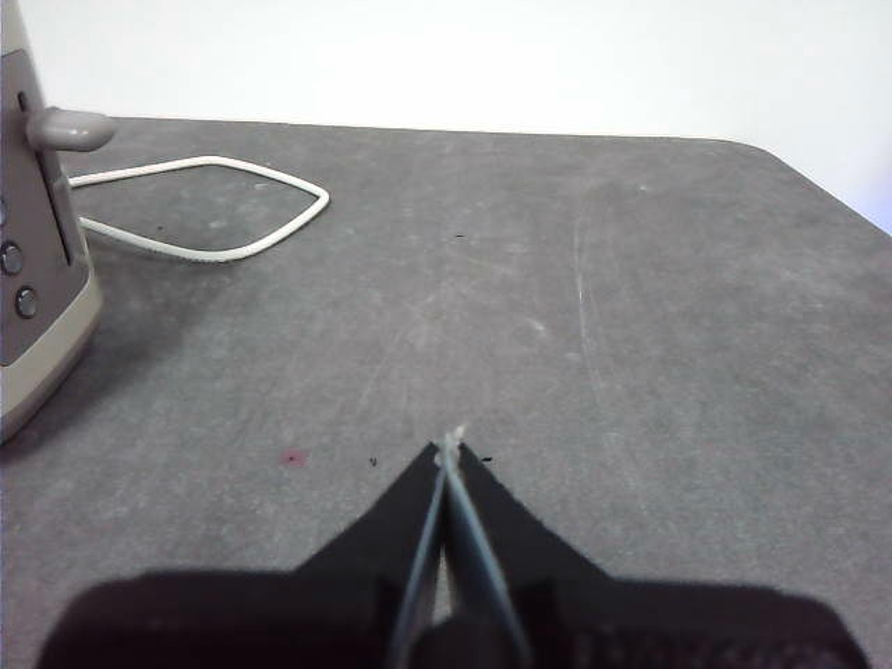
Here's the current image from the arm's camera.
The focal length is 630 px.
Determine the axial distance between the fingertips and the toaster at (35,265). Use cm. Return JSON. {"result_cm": 14.9}
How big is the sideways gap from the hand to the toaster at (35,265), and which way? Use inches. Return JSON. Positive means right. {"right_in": -7.1}
